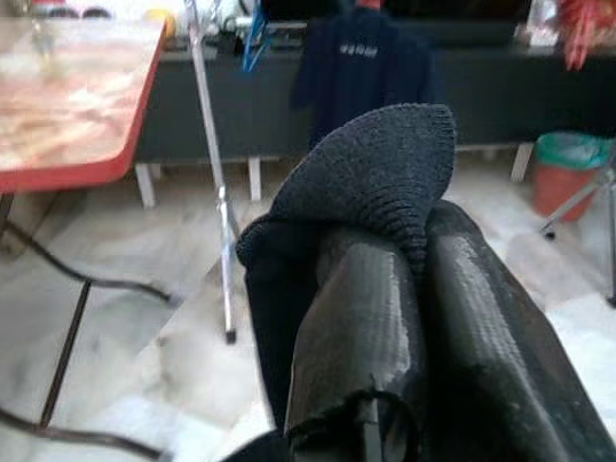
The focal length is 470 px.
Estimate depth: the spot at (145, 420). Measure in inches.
~38.0 in
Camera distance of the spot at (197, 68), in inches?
~40.1 in
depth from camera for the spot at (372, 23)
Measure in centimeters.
~100.4 cm
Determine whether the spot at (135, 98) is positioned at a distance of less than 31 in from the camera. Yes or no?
yes
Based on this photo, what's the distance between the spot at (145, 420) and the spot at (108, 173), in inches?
~28.8 in
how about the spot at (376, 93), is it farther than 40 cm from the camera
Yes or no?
yes
